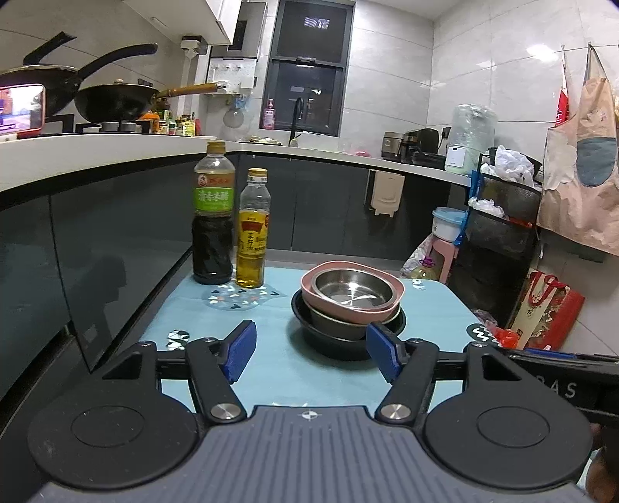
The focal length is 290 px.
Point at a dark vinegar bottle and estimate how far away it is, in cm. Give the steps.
Position in the image: (212, 220)
Endpoints: (194, 212), (233, 213)
Size in pixels = sqrt((233 - 194)^2 + (213 - 212)^2) = 39 px
Actual size: about 6.8 cm
Depth = focal length * actual size / size in pixels = 290 * 6.8 / 39 = 50.6 cm
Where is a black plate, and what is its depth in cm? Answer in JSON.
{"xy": [305, 322], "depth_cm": 36.8}
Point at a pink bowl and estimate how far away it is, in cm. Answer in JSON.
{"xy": [392, 305], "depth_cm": 37.1}
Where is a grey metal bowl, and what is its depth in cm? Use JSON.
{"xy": [333, 321], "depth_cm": 36.0}
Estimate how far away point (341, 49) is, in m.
1.965
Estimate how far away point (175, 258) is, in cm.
78.9
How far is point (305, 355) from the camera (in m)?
0.375
